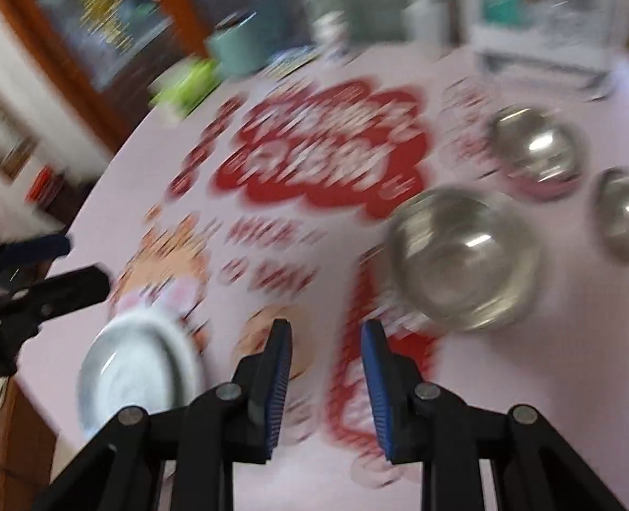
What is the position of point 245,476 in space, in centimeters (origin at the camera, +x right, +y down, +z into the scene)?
(-7.1, 22.4, 27.3)

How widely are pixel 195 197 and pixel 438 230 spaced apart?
0.361m

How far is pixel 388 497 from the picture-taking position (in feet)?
0.761

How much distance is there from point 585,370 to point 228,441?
1.086 ft

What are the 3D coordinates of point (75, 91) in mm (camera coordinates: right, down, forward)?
(-998, -660, 960)

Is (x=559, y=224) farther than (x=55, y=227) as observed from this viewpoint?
No

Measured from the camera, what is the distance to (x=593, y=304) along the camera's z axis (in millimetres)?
249

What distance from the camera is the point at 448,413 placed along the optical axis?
6.9 centimetres

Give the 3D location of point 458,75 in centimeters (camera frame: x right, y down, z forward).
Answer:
(24.9, -31.3, 46.9)

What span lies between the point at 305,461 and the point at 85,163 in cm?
181.7

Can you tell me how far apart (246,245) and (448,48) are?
1.769ft

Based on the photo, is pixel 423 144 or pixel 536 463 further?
pixel 423 144

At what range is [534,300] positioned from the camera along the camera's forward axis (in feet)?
0.904

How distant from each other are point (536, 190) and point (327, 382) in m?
0.292

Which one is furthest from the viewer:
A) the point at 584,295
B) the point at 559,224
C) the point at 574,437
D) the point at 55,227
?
the point at 55,227

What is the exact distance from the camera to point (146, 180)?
0.559m

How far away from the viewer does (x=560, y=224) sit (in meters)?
0.300

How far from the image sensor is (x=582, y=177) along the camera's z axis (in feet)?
1.031

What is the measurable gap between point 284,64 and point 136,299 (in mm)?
550

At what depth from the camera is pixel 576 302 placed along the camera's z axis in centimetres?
25.8

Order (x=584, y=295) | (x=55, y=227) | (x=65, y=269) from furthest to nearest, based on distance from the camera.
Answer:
(x=55, y=227) > (x=65, y=269) > (x=584, y=295)

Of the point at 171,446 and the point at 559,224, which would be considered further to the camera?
the point at 559,224

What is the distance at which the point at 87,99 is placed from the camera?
3.330 feet
